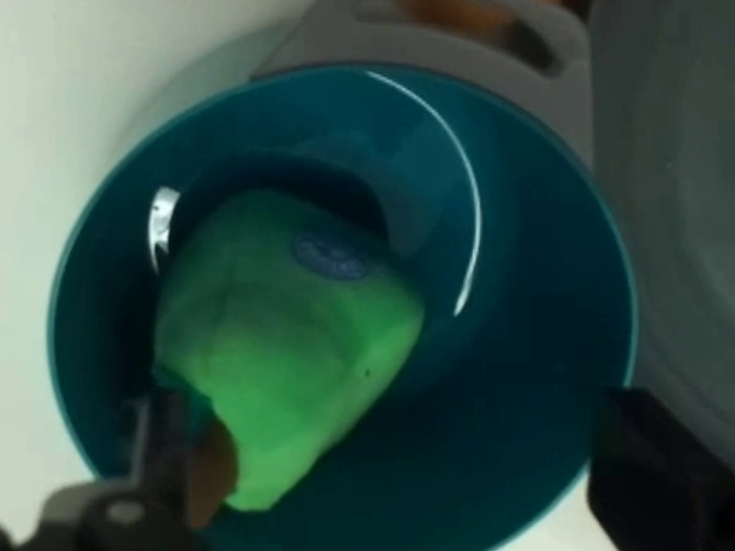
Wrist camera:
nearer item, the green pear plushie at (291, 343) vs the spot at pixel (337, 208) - The green pear plushie at (291, 343).
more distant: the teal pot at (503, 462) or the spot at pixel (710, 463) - The teal pot at (503, 462).
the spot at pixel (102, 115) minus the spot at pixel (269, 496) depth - 47 millimetres.
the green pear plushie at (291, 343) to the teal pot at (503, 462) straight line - 59 millimetres.
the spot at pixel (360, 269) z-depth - 240 millimetres.
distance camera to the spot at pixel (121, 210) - 228 millimetres.
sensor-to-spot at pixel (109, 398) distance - 225 millimetres.
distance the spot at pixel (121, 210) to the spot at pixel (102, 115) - 50 millimetres.
